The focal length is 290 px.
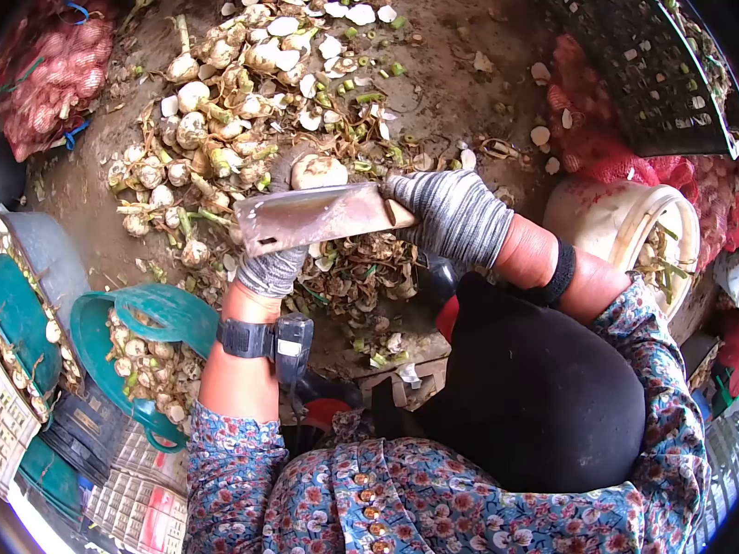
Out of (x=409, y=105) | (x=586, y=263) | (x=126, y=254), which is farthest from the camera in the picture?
(x=126, y=254)

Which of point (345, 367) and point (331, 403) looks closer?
point (331, 403)

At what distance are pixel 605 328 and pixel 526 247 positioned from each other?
12.1cm

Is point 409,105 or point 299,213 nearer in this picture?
point 299,213

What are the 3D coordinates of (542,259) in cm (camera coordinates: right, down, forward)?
(16.3, -1.7, 23.3)

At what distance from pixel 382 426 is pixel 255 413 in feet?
0.455

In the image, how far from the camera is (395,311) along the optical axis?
572 mm

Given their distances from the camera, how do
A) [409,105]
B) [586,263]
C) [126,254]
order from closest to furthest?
[586,263] < [409,105] < [126,254]

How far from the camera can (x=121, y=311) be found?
30.0 cm

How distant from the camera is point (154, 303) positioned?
1.258 ft

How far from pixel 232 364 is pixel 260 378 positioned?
3.4 centimetres

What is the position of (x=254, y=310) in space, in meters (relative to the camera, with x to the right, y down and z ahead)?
(-0.110, 0.032, 0.254)

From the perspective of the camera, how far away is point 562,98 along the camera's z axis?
1.004ft

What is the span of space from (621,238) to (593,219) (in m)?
0.083

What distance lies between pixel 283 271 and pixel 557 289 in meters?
0.262

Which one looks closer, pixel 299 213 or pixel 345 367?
pixel 299 213

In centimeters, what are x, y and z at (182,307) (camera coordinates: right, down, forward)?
(-34.5, 5.5, 44.2)

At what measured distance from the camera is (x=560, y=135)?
14.59 inches

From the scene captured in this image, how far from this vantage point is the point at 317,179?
24.4 centimetres

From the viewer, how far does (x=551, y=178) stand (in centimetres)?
43.9

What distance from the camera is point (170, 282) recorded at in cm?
51.0

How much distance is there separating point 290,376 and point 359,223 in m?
0.162

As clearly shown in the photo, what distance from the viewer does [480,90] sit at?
1.217 feet
